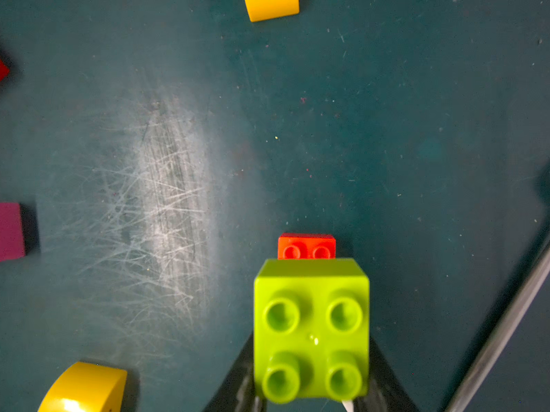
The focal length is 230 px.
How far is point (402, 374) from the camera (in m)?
0.144
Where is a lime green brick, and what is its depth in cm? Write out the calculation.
Position in the image: (310, 294)
Edges: (254, 330), (368, 330)
Size in pixels = 368 − 254 = 114 px
True size ≈ 3.2 cm
Depth = focal length × true size / size in pixels = 230 × 3.2 / 114 = 6.5 cm
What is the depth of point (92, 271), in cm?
14.2
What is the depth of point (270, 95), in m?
0.146
